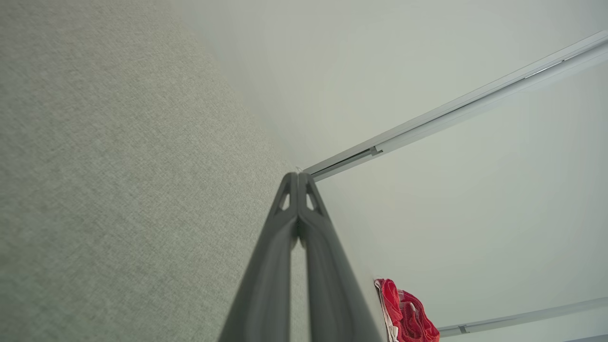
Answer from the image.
the spot at (131, 132) depth (from camera) (inches): 8
the spot at (409, 177) distance from viewpoint (inches): 30
farther from lens, the spot at (273, 38) or the spot at (252, 176): spot at (273, 38)
viewer distance to the spot at (191, 328) (inches): 7
the spot at (434, 260) camera depth (inches): 36
